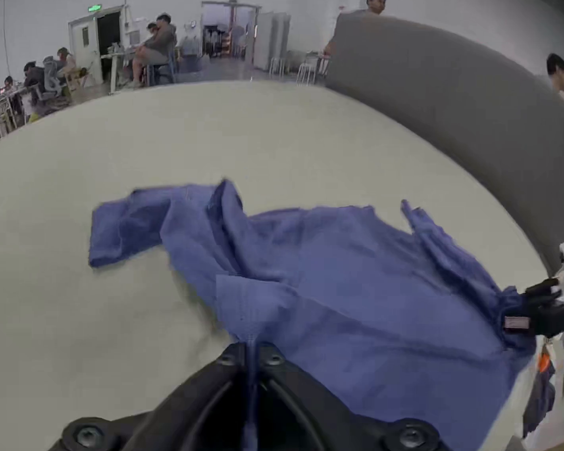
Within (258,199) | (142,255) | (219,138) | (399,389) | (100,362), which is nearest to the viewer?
(100,362)

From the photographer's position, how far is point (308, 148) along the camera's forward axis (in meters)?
0.45

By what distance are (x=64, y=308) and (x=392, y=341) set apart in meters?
0.31

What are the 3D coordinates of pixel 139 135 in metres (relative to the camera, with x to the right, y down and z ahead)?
(-0.302, -0.207, 0.406)

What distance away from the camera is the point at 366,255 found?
246mm

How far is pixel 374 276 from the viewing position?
220 millimetres

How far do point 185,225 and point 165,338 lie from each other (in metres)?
0.10

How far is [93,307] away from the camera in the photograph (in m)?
0.15

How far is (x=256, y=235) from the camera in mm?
229

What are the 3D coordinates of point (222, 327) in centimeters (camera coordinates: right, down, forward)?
(-4.7, 8.3, 16.6)

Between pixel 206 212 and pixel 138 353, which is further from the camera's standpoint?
pixel 206 212

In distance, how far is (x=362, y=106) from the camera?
97.0 cm

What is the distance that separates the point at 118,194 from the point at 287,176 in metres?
0.26

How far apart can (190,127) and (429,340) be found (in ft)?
1.83

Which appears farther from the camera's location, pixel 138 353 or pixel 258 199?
pixel 258 199

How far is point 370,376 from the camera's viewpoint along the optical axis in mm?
149

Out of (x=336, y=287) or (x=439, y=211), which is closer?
(x=336, y=287)

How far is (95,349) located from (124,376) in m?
0.04

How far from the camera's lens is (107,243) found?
0.621 feet

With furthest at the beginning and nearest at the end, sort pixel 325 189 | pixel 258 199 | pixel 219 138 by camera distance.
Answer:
1. pixel 219 138
2. pixel 325 189
3. pixel 258 199

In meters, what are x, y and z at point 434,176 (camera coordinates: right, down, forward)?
(0.410, -0.137, 0.520)

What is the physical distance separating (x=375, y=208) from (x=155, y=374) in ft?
1.13

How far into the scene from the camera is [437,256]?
266 millimetres
